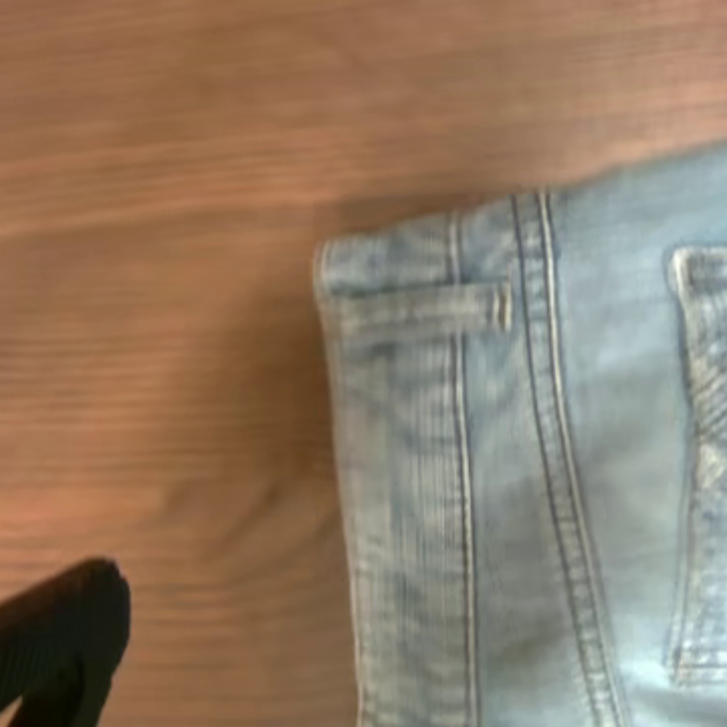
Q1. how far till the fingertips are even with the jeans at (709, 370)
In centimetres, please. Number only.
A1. 11.5

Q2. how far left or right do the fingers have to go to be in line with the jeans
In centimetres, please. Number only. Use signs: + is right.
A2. +8.4

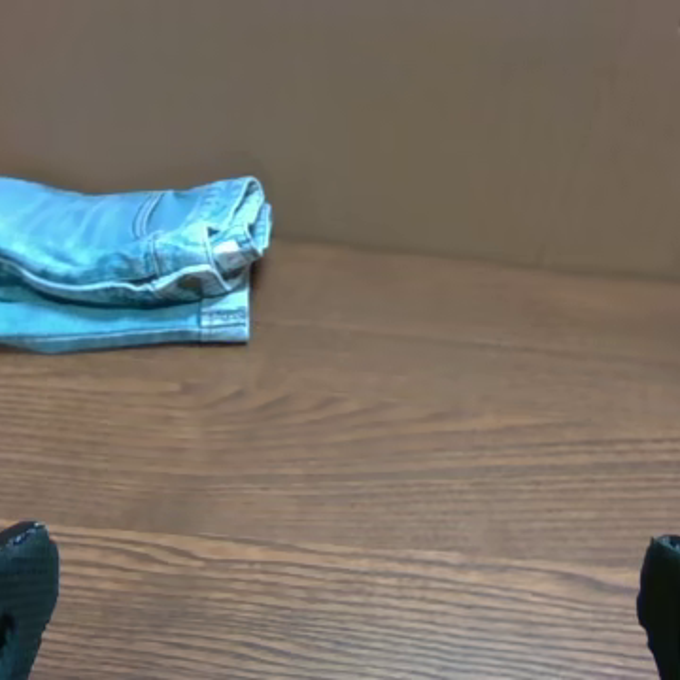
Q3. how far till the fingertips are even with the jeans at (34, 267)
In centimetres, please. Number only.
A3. 31.8

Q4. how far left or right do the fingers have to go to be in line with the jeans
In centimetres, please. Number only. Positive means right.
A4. -21.4

